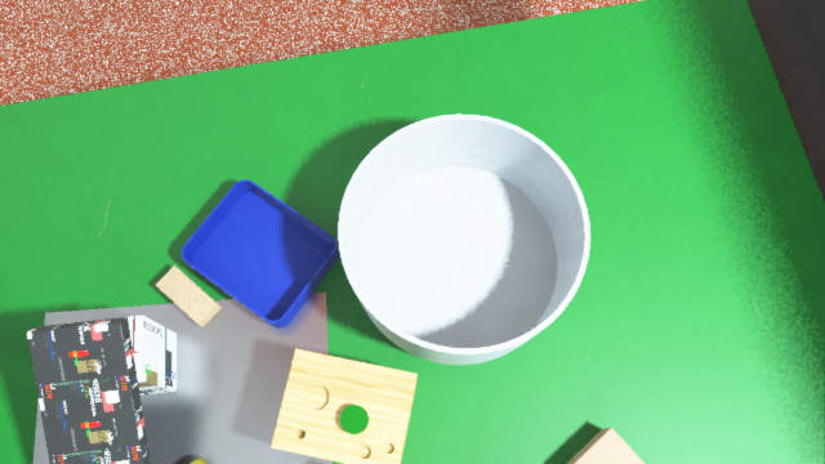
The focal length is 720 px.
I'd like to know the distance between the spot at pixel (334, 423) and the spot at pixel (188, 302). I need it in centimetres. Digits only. 18.3
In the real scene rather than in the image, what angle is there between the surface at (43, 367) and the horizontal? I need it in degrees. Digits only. 26
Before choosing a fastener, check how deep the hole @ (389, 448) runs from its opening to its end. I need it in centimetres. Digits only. 0.5
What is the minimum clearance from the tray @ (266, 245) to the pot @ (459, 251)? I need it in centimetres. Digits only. 1.2
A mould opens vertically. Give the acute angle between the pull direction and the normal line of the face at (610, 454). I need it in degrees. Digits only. 0
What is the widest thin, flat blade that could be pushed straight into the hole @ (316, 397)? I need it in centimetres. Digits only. 2.0
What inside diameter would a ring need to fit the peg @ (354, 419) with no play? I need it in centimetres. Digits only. 2.2
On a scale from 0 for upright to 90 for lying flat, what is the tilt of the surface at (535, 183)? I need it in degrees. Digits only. 3
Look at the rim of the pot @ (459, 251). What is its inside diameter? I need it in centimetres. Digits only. 19.3
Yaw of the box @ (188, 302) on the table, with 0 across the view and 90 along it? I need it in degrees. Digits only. 40
